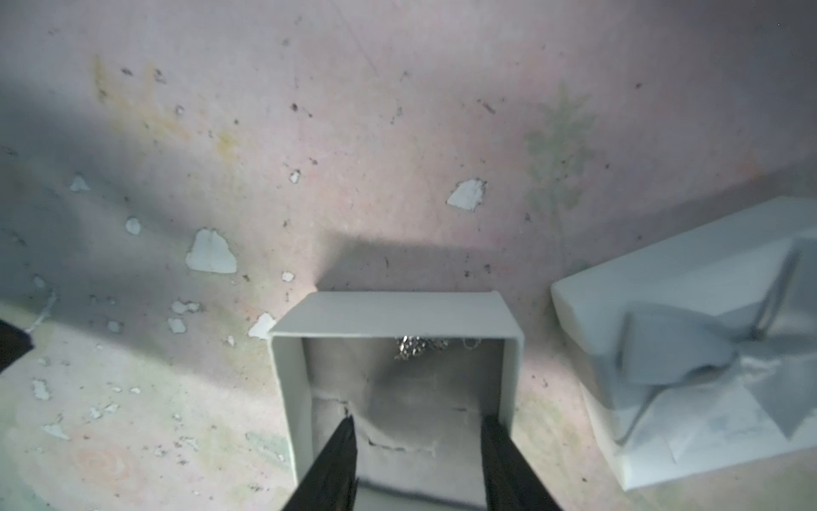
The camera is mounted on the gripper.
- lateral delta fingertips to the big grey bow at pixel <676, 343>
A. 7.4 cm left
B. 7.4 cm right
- B
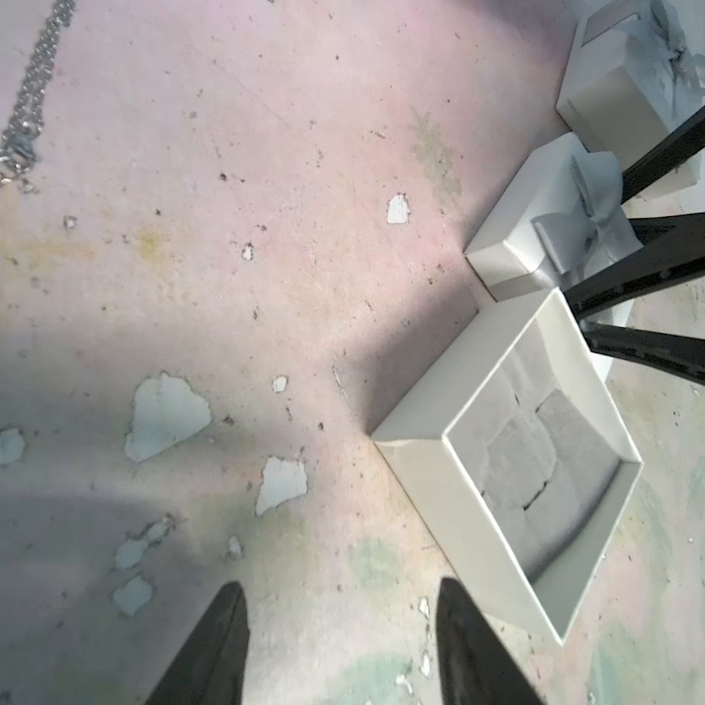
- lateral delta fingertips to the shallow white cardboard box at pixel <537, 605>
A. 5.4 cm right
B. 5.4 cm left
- A
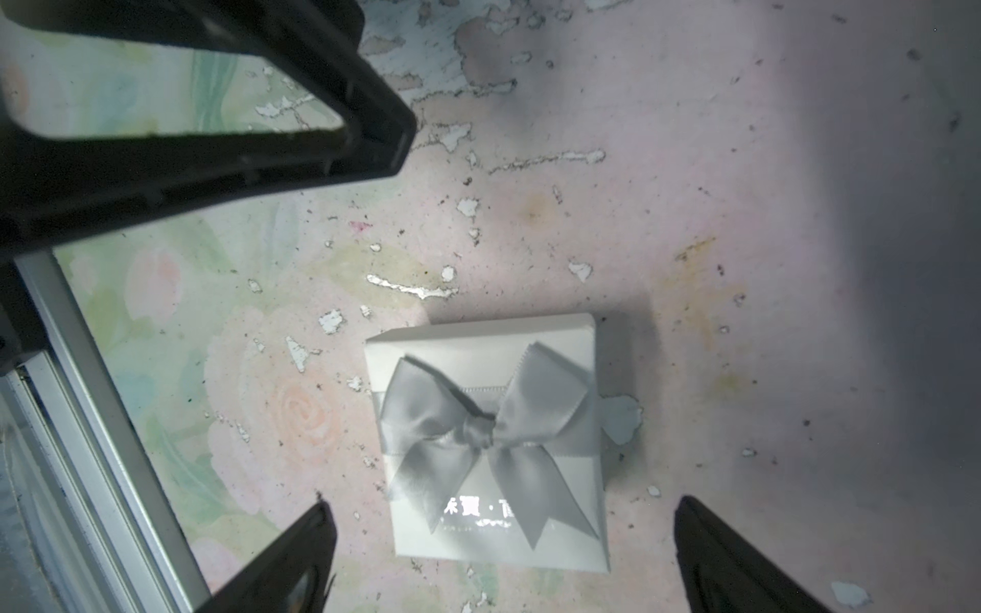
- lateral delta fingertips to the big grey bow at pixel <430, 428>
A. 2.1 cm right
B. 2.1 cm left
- B
